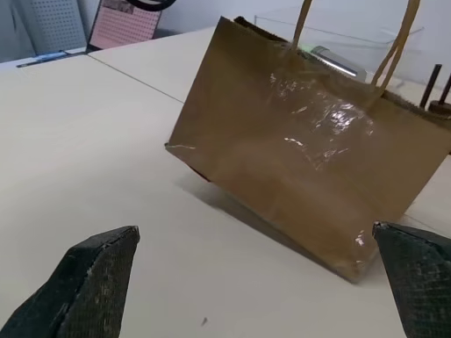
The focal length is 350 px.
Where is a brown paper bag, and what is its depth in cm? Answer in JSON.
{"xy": [312, 148], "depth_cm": 26.0}
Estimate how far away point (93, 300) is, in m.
0.071
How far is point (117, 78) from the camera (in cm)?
56.9
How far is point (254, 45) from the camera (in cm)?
26.5
